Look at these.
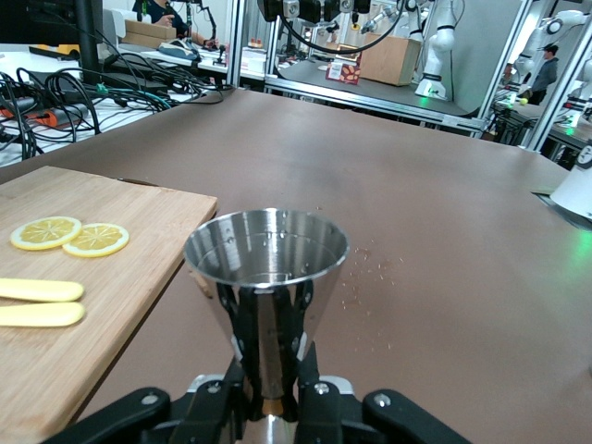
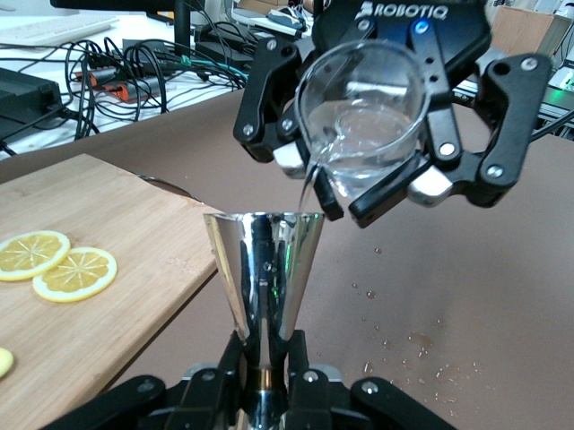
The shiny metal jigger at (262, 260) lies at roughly 11.8 cm from the camera.
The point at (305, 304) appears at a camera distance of 33.4 cm.
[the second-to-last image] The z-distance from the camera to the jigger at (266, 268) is 12.7 cm.
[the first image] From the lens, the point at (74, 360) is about 23.7 cm away.
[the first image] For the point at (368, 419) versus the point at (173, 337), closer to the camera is the point at (368, 419).
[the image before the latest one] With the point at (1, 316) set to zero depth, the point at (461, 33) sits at 222.3 cm.
